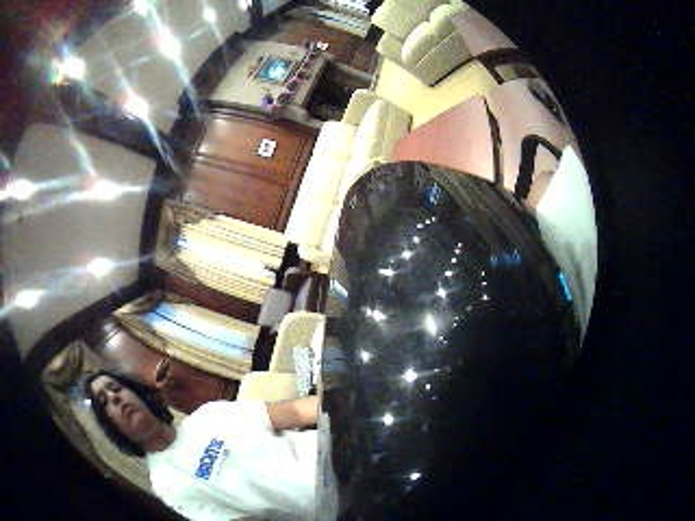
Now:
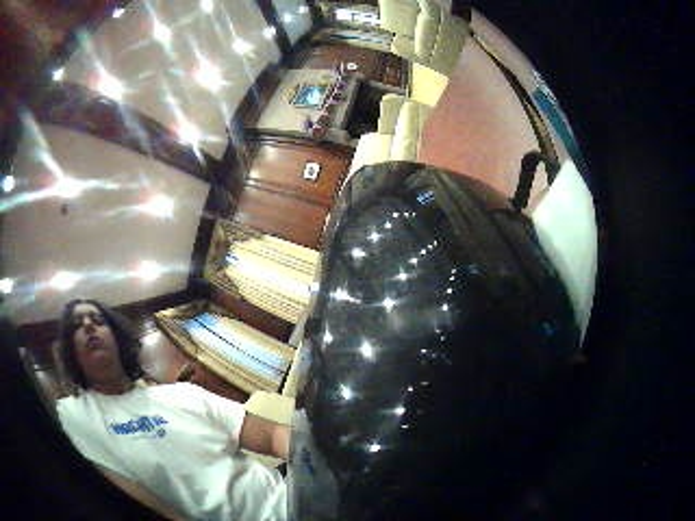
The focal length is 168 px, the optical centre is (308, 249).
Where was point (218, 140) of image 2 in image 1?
[167, 113]
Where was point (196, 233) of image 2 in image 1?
[142, 217]
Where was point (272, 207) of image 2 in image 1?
[223, 184]
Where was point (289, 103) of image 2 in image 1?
[250, 75]
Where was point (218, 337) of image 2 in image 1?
[181, 327]
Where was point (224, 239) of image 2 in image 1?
[174, 222]
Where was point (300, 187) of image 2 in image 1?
[254, 164]
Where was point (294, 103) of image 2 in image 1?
[254, 75]
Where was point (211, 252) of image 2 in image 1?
[161, 237]
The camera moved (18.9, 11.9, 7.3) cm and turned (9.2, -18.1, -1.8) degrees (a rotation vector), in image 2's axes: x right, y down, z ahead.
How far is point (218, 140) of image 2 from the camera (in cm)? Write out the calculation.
Same point in image 1: (167, 113)
Lens distortion: too large to triangulate
Depth ~ 324.1 cm
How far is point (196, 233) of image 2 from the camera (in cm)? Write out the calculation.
Same point in image 1: (142, 217)
Lens distortion: too large to triangulate
Depth ~ 378.7 cm
